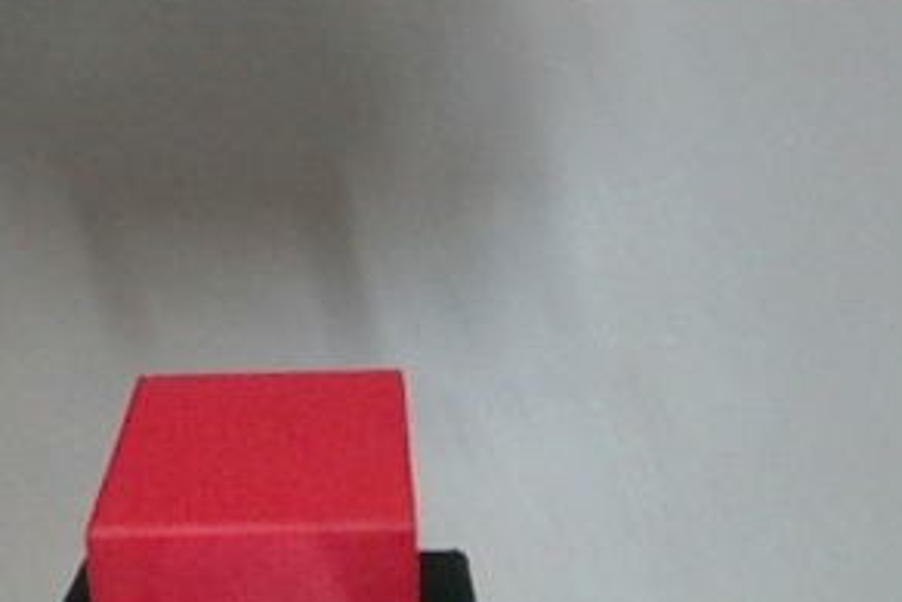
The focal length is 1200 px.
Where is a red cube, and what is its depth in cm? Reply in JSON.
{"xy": [254, 569], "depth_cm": 12.4}
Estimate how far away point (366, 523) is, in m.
0.12
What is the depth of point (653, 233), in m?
0.23
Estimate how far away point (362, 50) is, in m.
0.22
